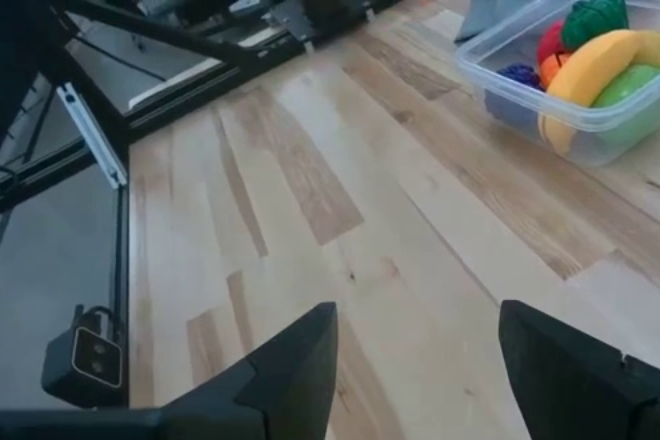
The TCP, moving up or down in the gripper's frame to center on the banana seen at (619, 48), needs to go 8 centimetres up.
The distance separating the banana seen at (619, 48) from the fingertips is 30 centimetres.
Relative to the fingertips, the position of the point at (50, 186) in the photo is higher.
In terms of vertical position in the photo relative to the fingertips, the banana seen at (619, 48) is further up.
